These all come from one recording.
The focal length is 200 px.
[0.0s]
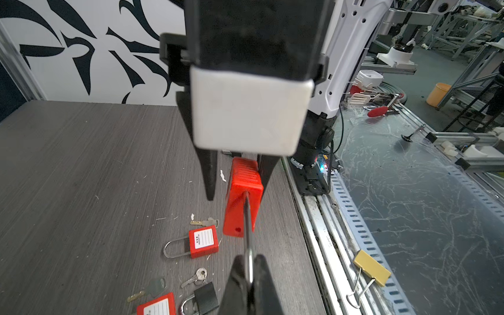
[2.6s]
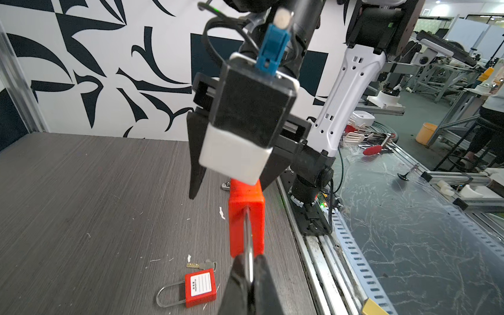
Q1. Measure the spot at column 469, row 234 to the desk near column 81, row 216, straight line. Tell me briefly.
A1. My estimate is 891 millimetres.

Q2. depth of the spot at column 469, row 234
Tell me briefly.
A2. Estimated at 499 millimetres.

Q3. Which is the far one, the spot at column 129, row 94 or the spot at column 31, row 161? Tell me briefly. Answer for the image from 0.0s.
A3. Farther: the spot at column 129, row 94

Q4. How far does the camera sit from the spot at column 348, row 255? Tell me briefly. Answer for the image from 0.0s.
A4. 363 millimetres, roughly.

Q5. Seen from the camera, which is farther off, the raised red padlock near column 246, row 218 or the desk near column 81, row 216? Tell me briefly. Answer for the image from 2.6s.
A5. The farther one is the desk.

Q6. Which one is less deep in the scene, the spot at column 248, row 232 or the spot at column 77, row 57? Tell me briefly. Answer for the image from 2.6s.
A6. Pretty sure it's the spot at column 248, row 232.

